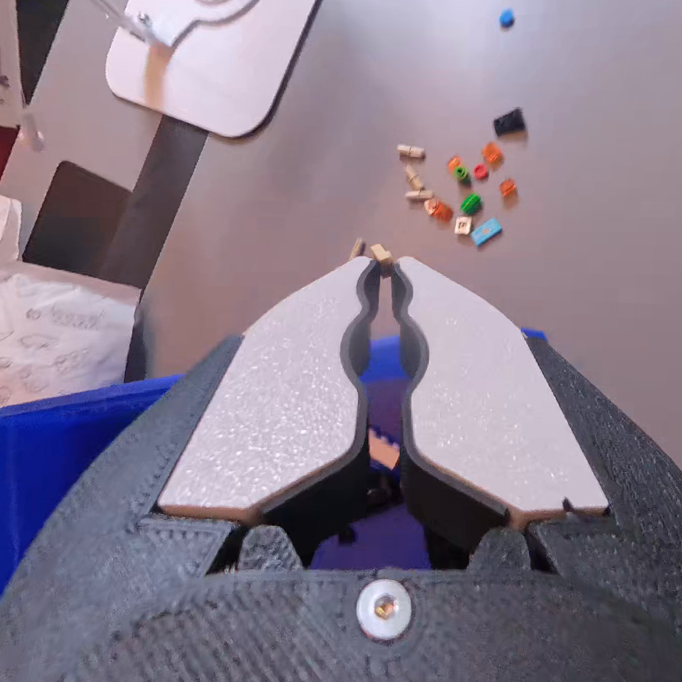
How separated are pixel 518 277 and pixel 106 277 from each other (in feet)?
0.986

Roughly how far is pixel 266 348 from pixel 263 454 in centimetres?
2.6

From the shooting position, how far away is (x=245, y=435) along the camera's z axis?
0.078 meters

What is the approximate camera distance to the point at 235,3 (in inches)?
12.01

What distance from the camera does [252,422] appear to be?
3.14 inches

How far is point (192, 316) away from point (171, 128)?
0.468ft

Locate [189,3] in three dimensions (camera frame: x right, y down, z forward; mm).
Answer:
(-109, -248, 323)

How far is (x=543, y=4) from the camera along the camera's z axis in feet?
0.740

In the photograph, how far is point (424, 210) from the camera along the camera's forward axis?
256 millimetres

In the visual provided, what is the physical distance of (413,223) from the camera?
26.0 centimetres

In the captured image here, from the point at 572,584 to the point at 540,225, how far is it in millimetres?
213

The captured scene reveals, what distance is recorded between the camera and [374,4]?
0.883 feet

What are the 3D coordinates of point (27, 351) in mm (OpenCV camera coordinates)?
(-189, 3, 306)

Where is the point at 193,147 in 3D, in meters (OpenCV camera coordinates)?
(-0.105, -0.142, 0.331)

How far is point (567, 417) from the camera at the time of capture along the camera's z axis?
0.076 metres

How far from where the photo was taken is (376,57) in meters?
0.269
